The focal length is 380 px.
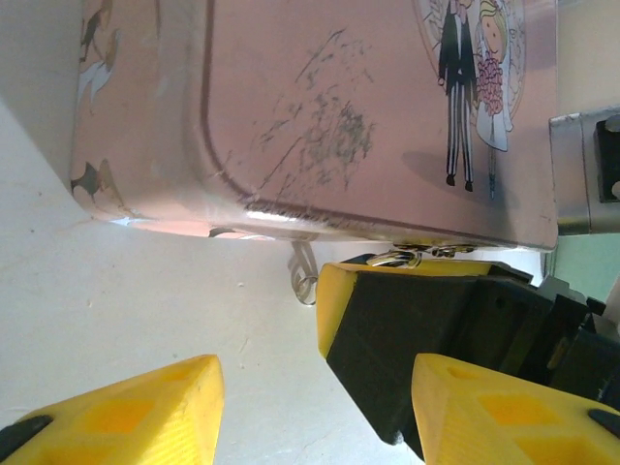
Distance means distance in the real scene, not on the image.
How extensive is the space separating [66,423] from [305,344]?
0.14 metres

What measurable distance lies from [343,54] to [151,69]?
4.4 centimetres

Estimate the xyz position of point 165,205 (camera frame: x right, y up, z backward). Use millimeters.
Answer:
(-32, 6, -83)

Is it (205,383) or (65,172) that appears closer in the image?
(205,383)

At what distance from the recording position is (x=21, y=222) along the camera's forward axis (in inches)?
4.51

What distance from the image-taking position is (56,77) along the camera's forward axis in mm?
121

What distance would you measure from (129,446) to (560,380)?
0.10m

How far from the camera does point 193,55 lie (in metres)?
0.07

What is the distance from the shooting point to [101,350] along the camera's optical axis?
0.426ft

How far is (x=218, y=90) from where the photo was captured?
67 mm

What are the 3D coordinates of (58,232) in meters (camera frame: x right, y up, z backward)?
(-0.081, 0.000, -0.121)

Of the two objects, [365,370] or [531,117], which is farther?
[531,117]

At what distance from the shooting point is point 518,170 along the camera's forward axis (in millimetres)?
184

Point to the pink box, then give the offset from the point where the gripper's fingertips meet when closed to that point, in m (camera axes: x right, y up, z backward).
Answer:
(320, 97), offset (0.001, 0.065, 0.007)

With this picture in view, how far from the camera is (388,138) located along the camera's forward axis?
0.11 meters

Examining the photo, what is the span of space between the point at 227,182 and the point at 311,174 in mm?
22

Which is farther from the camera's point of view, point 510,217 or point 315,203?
point 510,217

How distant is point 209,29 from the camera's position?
6.6 cm
